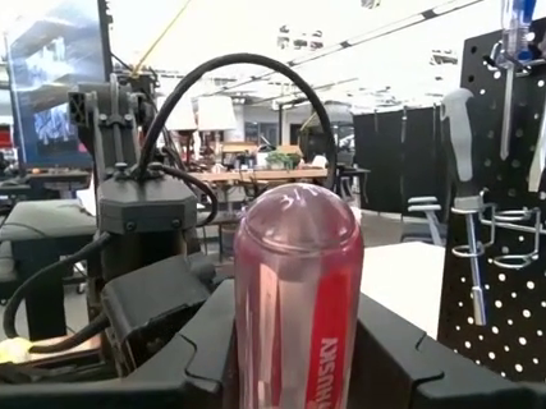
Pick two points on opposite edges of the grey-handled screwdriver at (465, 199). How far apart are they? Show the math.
Actual span ~ 21.0 cm
Edges: (456, 90), (476, 324)
Apparent span = sqrt((476 - 456)**2 + (324 - 90)**2) = 235 px
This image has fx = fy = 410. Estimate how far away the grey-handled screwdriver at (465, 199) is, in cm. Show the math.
Distance = focal length * actual span / apparent span = 410 * 21.0 / 235 = 36.6 cm
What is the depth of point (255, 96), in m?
5.110
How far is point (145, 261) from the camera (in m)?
0.253
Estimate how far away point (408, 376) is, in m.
0.062
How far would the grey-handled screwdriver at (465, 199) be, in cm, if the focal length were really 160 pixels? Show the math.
Distance = focal length * actual span / apparent span = 160 * 21.0 / 235 = 14.3 cm
